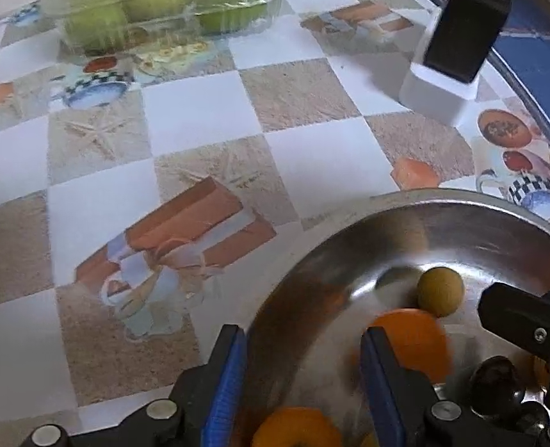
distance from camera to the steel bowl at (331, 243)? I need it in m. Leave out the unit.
0.163

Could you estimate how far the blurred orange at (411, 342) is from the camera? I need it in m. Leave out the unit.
0.148

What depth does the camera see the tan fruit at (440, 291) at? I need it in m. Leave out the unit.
0.167

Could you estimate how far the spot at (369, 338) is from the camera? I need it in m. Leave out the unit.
0.109

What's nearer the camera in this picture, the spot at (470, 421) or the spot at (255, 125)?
spot at (470, 421)

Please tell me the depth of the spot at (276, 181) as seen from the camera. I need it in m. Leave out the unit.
0.211

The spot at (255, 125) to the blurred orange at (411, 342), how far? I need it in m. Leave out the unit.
0.149

